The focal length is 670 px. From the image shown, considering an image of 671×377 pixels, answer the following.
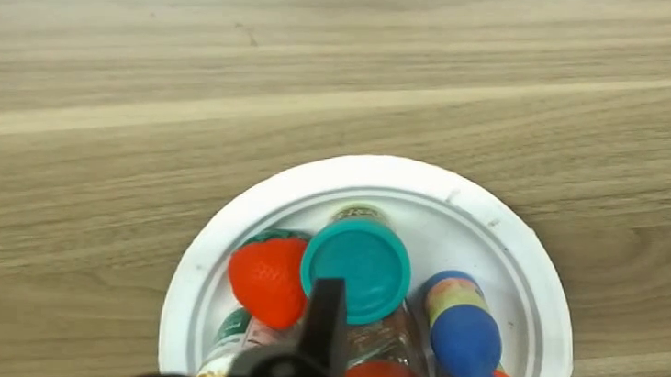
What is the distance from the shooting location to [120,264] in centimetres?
37.1

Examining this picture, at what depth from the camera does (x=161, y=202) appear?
0.36 m

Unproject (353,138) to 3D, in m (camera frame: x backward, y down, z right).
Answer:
(-0.352, -0.026, 0.010)

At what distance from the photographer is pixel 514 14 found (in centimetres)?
33.5

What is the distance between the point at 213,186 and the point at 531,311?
181mm

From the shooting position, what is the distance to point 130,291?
0.37 m

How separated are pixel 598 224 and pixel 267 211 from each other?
0.583ft

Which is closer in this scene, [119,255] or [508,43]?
[508,43]

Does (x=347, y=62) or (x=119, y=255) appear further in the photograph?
(x=119, y=255)

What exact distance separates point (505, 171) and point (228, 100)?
0.15 m

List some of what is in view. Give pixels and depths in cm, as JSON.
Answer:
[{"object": "white plate", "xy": [371, 170], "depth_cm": 33.4}]

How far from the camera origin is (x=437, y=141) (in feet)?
1.15

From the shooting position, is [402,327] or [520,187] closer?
[402,327]

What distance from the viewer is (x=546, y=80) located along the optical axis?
0.34m

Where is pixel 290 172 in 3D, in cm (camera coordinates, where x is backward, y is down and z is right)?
(-33.7, -0.8, -2.2)

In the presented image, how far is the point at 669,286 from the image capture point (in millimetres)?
362

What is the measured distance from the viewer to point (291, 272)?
32.5 centimetres

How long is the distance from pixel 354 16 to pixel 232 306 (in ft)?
0.54
